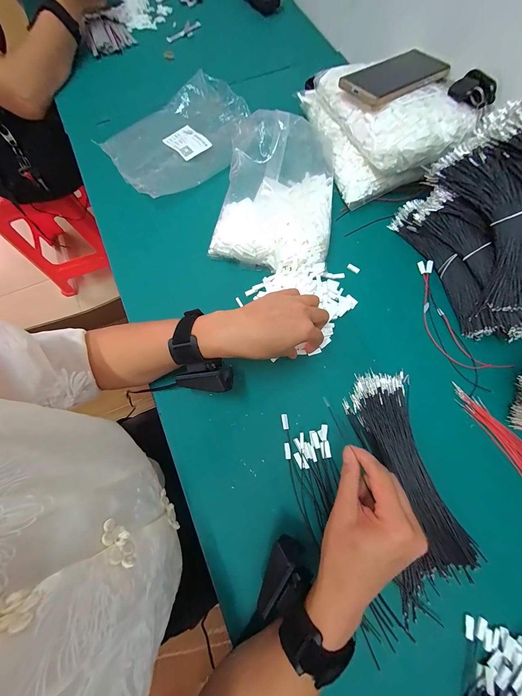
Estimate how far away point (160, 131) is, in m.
0.451
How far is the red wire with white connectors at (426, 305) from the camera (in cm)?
38.2
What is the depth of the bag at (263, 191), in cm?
38.9
